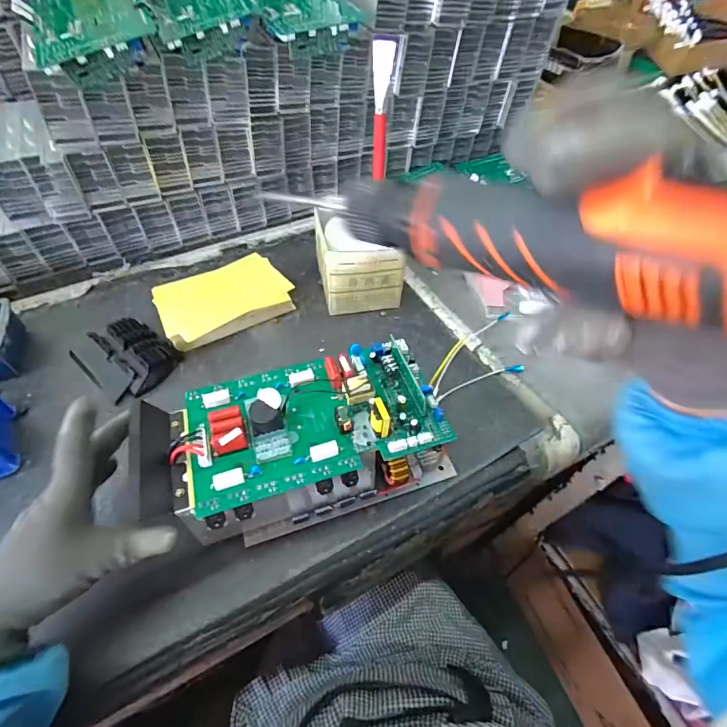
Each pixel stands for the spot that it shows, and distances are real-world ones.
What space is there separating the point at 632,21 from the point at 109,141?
1.37 metres

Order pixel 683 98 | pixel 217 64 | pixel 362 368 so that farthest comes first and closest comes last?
pixel 683 98 > pixel 217 64 > pixel 362 368

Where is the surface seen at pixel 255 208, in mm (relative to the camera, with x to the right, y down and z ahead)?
(-182, -261, 703)

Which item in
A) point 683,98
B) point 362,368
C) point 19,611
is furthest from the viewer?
point 683,98

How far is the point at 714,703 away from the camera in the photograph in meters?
0.25

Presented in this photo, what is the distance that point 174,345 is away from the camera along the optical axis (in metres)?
0.53

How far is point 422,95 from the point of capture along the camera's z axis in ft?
2.25

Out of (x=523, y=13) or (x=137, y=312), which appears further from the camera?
(x=523, y=13)

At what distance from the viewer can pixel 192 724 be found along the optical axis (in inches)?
33.85

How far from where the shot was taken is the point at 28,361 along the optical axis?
536 mm

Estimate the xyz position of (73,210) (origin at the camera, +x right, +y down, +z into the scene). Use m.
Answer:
(-0.405, -0.213, 0.582)

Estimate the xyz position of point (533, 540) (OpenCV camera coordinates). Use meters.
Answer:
(0.344, 0.358, 0.840)

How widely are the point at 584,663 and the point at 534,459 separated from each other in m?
0.70

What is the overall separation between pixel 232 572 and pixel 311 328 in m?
0.32

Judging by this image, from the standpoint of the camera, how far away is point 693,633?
0.863 feet

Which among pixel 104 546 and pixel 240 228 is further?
pixel 240 228

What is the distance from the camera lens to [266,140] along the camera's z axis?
63.8cm

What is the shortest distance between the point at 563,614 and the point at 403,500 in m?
0.71

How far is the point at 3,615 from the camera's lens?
0.908ft

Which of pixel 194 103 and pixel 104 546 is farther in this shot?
pixel 194 103

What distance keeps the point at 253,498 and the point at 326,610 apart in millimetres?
162

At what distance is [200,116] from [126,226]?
19.7 centimetres

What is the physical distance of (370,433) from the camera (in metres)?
0.37
